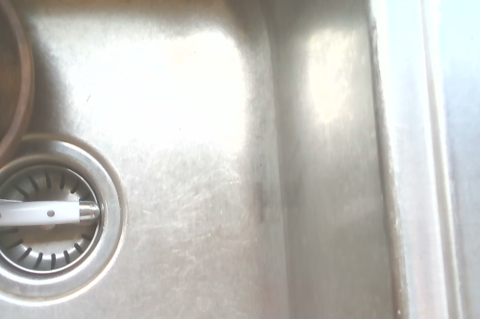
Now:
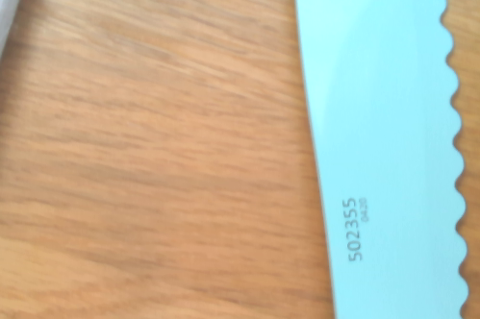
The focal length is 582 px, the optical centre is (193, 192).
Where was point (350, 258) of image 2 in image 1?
out of view
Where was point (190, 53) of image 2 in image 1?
out of view
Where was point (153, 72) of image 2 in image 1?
out of view
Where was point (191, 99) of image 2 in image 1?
out of view
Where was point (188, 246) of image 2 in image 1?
out of view
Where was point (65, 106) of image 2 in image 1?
out of view
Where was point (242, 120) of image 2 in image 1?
out of view
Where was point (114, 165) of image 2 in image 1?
out of view
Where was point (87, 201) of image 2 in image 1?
out of view
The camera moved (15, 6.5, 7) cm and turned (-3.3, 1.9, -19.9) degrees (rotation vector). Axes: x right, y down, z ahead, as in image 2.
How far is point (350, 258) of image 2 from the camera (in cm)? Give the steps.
Same point in image 1: out of view, so can't triangulate
Depth by eye ≈ 14.6 cm
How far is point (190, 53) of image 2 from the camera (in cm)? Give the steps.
Same point in image 1: out of view, so can't triangulate
Depth by eye ≈ 14.8 cm
